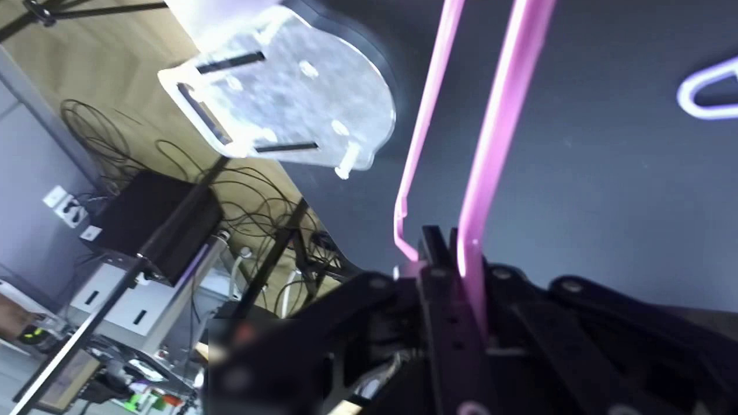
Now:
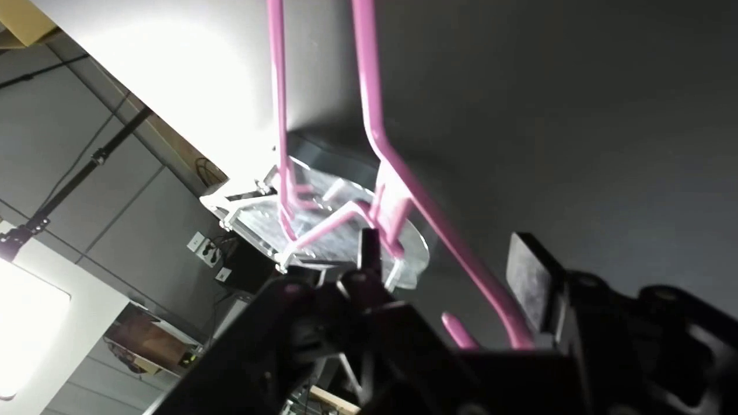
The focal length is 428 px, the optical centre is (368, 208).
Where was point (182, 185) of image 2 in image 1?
[43, 130]
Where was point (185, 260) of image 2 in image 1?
[40, 217]
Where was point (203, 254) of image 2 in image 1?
[64, 211]
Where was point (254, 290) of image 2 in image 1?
[131, 251]
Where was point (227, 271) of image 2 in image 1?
[96, 230]
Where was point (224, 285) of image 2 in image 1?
[91, 245]
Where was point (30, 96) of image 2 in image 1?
out of view
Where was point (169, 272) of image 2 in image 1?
[18, 228]
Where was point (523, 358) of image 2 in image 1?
on the gripper
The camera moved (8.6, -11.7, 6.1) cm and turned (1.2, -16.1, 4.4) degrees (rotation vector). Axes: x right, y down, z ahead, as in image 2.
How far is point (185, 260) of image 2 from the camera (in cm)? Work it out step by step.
In image 1: (40, 217)
Lens distortion: small
Without the rotation = (40, 217) rotated by (-1.2, 16.1, -4.4) degrees = (202, 241)
Shift in y = 241 - 260 = -19 px
Pixels from centre = 241 - 208 = 33 px
Depth = (focal length · move down - pixels from centre · move ahead) / shift = (428 · (-11.7) - 33 · 6.1) / (-19) = (-5007.6 - 201.3) / (-19) = -5208.9 / (-19) = 274.2 cm
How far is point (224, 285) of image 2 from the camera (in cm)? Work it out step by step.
In image 1: (91, 245)
Lens distortion: small
Without the rotation = (91, 245) rotated by (-1.2, 16.1, -4.4) degrees = (242, 263)
Shift in y = 263 - 285 = -22 px
Pixels from centre = 263 - 208 = 55 px
Depth = (focal length · move down - pixels from centre · move ahead) / shift = (428 · (-11.7) - 55 · 6.1) / (-22) = (-5007.6 - 335.5) / (-22) = -5343.1 / (-22) = 242.9 cm
